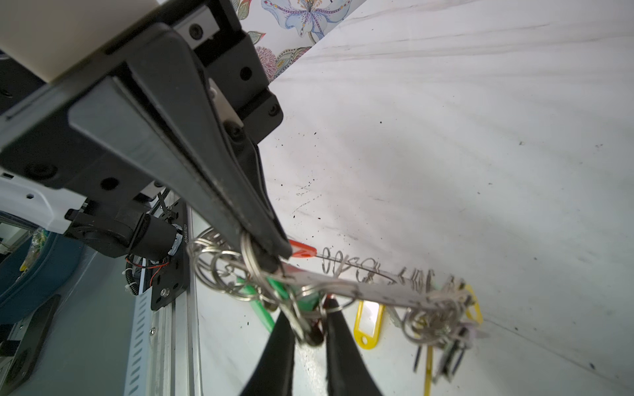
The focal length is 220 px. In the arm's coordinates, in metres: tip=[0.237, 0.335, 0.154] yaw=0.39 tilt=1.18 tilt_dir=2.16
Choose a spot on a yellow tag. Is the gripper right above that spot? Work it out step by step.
Yellow tag: pixel (370, 310)
Where the gripper would land: (376, 342)
Offset right in the picture ≈ -0.001 m
Offset up in the picture ≈ 0.024 m
Picture right, in the arm's axes = (cos(yaw), sin(yaw)) = (cos(0.39), sin(0.39)) = (0.925, 0.380)
Picture up, in the arm's axes = (-sin(yaw), cos(yaw)) = (-0.380, 0.925)
Move = offset right · picture right + offset up · picture up = -0.001 · (0.925, 0.380) + 0.024 · (-0.380, 0.925) = (-0.010, 0.022) m
Goal = tip + move = (0.237, 0.335) + (-0.010, 0.022) = (0.227, 0.357) m
Length of the move = √((-0.010)² + 0.022²) = 0.024 m
Lined up (within 0.02 m)? 0.024 ≥ 0.02, so no
